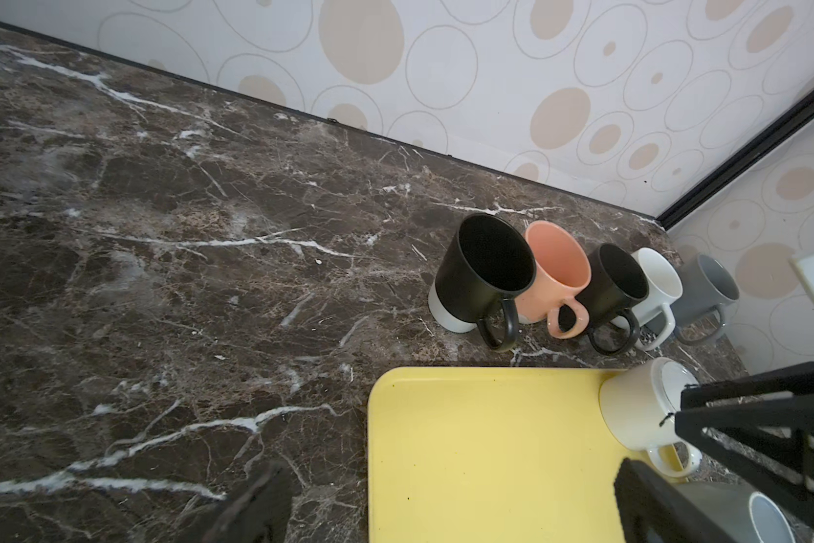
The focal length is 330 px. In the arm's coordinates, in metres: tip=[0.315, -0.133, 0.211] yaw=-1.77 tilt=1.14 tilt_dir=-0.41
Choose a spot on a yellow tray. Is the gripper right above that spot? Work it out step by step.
Yellow tray: at (496, 455)
Going straight down, the gripper lands at: (339, 525)
Error right in the image ~ 0.138 m
Error up in the image ~ 0.054 m
Image right, in the arm's axes = (cos(yaw), sin(yaw)) = (cos(-1.77), sin(-1.77)) = (-0.198, -0.980)
Image up, in the arm's axes = (-sin(yaw), cos(yaw)) = (0.980, -0.198)
Move = error right * image right + error up * image up = 0.138 * (-0.198, -0.980) + 0.054 * (0.980, -0.198) = (0.026, -0.146) m
Goal = tip + move = (0.315, -0.133) + (0.026, -0.146) = (0.341, -0.279) m
Length of the move = sqrt(0.026**2 + (-0.146)**2) = 0.148 m
Lined up (within 0.02 m)? 0.148 >= 0.02, so no
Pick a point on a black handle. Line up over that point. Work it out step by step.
Black handle: at (627, 314)
Going straight down, the gripper lands at: (339, 525)
Error right in the image ~ 0.288 m
Error up in the image ~ 0.200 m
Image right, in the arm's axes = (cos(yaw), sin(yaw)) = (cos(-1.77), sin(-1.77)) = (-0.198, -0.980)
Image up, in the arm's axes = (-sin(yaw), cos(yaw)) = (0.980, -0.198)
Move = error right * image right + error up * image up = 0.288 * (-0.198, -0.980) + 0.200 * (0.980, -0.198) = (0.139, -0.322) m
Goal = tip + move = (0.315, -0.133) + (0.139, -0.322) = (0.454, -0.455) m
Length of the move = sqrt(0.139**2 + (-0.322)**2) = 0.351 m
Already lined up (within 0.02 m)? 0.351 >= 0.02, so no
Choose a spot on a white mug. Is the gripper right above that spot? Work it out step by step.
White mug: at (640, 398)
Going straight down, the gripper lands at: (339, 525)
Error right in the image ~ 0.291 m
Error up in the image ~ 0.110 m
Image right, in the arm's axes = (cos(yaw), sin(yaw)) = (cos(-1.77), sin(-1.77)) = (-0.198, -0.980)
Image up, in the arm's axes = (-sin(yaw), cos(yaw)) = (0.980, -0.198)
Move = error right * image right + error up * image up = 0.291 * (-0.198, -0.980) + 0.110 * (0.980, -0.198) = (0.050, -0.307) m
Goal = tip + move = (0.315, -0.133) + (0.050, -0.307) = (0.365, -0.440) m
Length of the move = sqrt(0.050**2 + (-0.307)**2) = 0.311 m
Lined up (within 0.02 m)? 0.311 >= 0.02, so no
